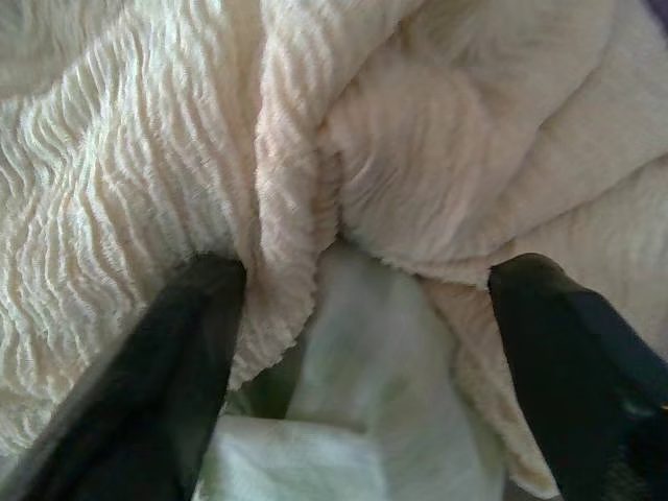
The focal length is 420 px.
At which pixel can you see the pale green cloth, and how far away, in cm? Write "missing" for anything that's not in the picture. Answer: [344, 408], 9.9 cm
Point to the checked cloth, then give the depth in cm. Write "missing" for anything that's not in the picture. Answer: missing
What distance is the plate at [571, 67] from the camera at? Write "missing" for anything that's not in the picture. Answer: missing
